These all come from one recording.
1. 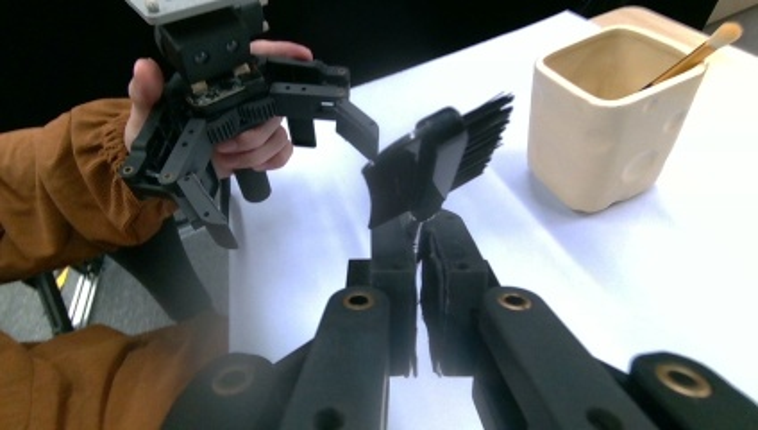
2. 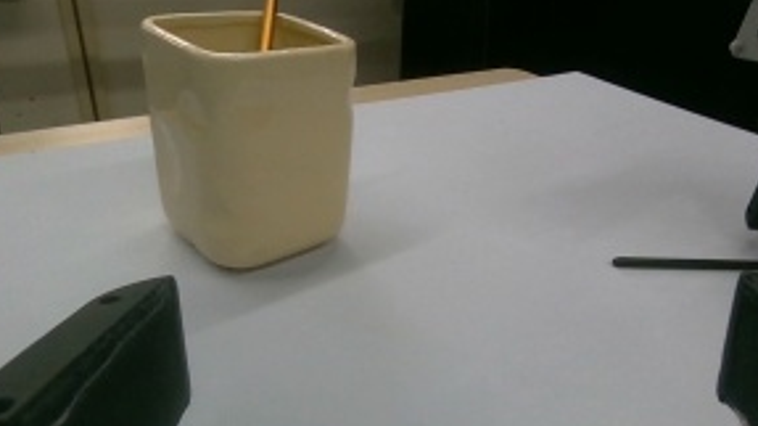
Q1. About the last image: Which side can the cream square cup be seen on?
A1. left

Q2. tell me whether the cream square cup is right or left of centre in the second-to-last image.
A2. right

